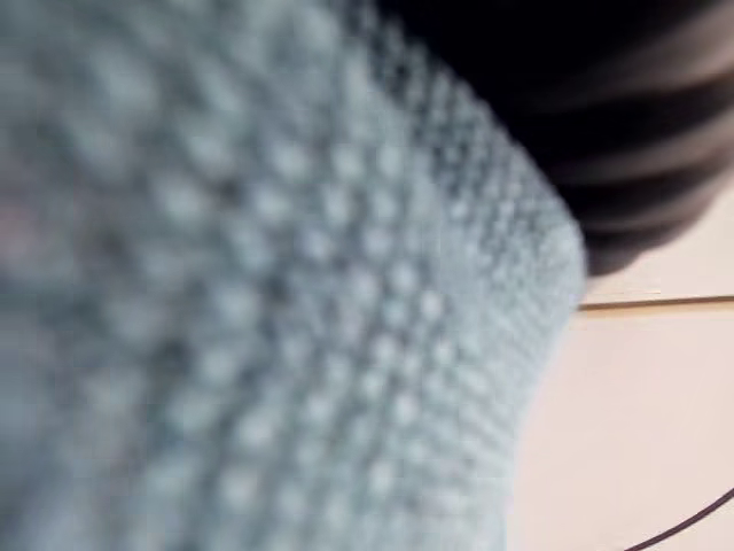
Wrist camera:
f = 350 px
Measured from the camera, pixel (392, 196) is 74 millimeters away.
Looking through the camera, pixel (241, 441) is about 62 millimeters away.
Looking at pixel (211, 189) and pixel (438, 374), what sits nearer the lens is pixel (211, 189).
The segment joining pixel (211, 189) and pixel (392, 196) has a length of 35 millimeters.
Pixel (401, 406) sits 77 millimeters from the camera.
As the crow flies, pixel (401, 406) to pixel (241, 441) is 33 millimeters.
Pixel (294, 179) is at a depth of 67 millimeters.
